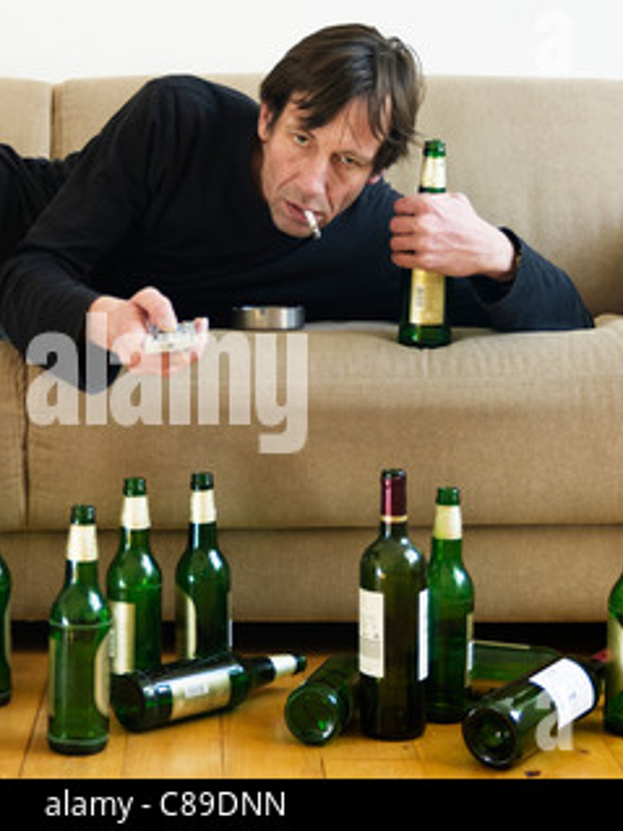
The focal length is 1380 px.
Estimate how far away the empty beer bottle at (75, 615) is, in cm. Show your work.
Edges: (81, 505), (78, 755)
Actual size: about 26.5 cm
Size in the image = sqrt((81 - 78)^2 + (755 - 505)^2) = 250 px
Depth = focal length * actual size / size in the image = 1380 * 26.5 / 250 = 146.3 cm
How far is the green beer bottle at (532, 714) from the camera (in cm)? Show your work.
Edges: (462, 738), (601, 667)
Actual size: about 16.5 cm
Size in the image = sqrt((601 - 462)^2 + (738 - 667)^2) = 156 px
Depth = focal length * actual size / size in the image = 1380 * 16.5 / 156 = 146.0 cm
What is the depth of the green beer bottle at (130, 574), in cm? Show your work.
Edges: (126, 477), (143, 670)
Actual size: about 22.7 cm
Size in the image = sqrt((143 - 126)^2 + (670 - 477)^2) = 194 px
Depth = focal length * actual size / size in the image = 1380 * 22.7 / 194 = 161.5 cm
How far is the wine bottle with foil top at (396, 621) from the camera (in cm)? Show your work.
Edges: (393, 468), (391, 741)
Actual size: about 29.1 cm
Size in the image = sqrt((393 - 391)^2 + (741 - 468)^2) = 273 px
Depth = focal length * actual size / size in the image = 1380 * 29.1 / 273 = 147.1 cm
